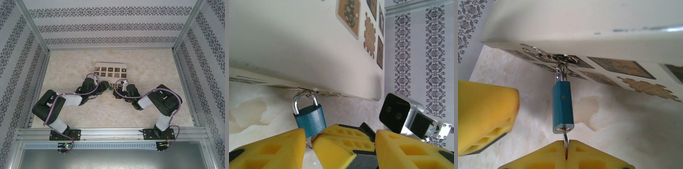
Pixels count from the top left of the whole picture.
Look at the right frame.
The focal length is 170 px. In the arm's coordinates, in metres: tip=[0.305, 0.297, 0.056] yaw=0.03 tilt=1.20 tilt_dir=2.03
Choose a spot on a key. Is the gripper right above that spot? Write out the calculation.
Key: pixel (565, 139)
Spot straight below the gripper: (612, 158)
Gap right in the image ~ 0.006 m (measured in the arm's xy plane; from this camera angle, the point appears left of the landing spot)
Gap up in the image ~ 0.004 m
Image right, in the arm's axes = (cos(yaw), sin(yaw)) = (cos(0.03), sin(0.03)) = (1.000, 0.030)
Image up, in the arm's axes = (-sin(yaw), cos(yaw)) = (-0.030, 1.000)
Move = gap right * image right + gap up * image up = 0.006 * (1.000, 0.030) + 0.004 * (-0.030, 1.000) = (0.006, 0.004) m
New position = tip + move = (0.305, 0.297) + (0.006, 0.004) = (0.311, 0.301) m
Length of the move = sqrt(0.006**2 + 0.004**2) = 0.007 m
Lined up (within 0.02 m)? 0.007 < 0.02, so yes
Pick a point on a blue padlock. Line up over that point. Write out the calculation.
Blue padlock: pixel (563, 107)
Spot straight below the gripper: (612, 158)
Gap right in the image ~ 0.011 m (measured in the arm's xy plane; from this camera angle, the point appears left of the landing spot)
Gap up in the image ~ 0.018 m
Image right, in the arm's axes = (cos(yaw), sin(yaw)) = (cos(0.03), sin(0.03)) = (1.000, 0.030)
Image up, in the arm's axes = (-sin(yaw), cos(yaw)) = (-0.030, 1.000)
Move = gap right * image right + gap up * image up = 0.011 * (1.000, 0.030) + 0.018 * (-0.030, 1.000) = (0.010, 0.018) m
New position = tip + move = (0.305, 0.297) + (0.010, 0.018) = (0.315, 0.315) m
Length of the move = sqrt(0.010**2 + 0.018**2) = 0.021 m
Lined up before moving (within 0.02 m)? 0.021 >= 0.02, so no
